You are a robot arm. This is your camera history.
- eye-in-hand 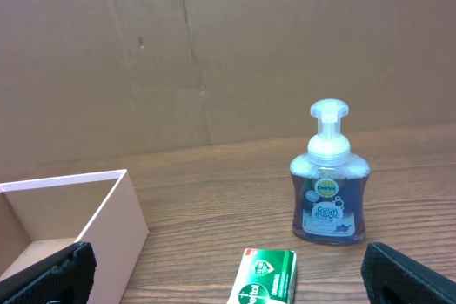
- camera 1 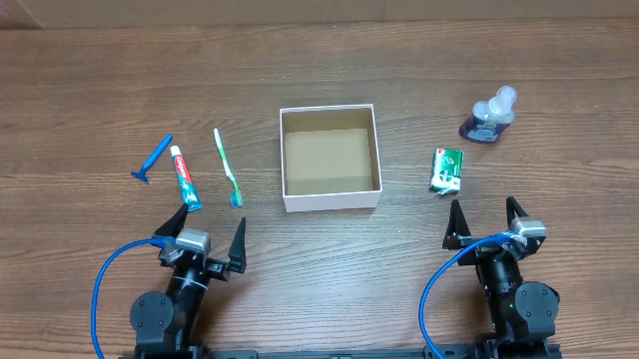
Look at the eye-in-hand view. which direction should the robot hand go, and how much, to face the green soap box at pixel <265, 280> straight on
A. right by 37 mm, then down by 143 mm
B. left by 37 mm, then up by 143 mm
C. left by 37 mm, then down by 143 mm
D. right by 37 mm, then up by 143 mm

A.

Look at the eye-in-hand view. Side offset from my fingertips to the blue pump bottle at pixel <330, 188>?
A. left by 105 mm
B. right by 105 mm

B.

